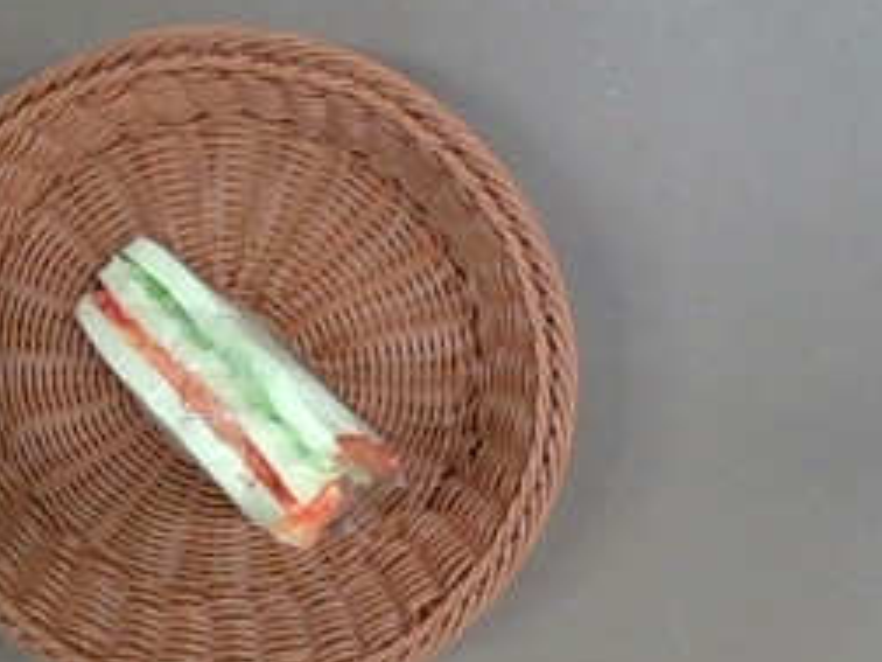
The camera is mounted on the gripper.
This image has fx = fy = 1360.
Does the wedge have a width larger than 9.5 cm? Reply YES or NO. -> NO
how far away is the wedge from the camera in this shot
[cm] -> 51.3
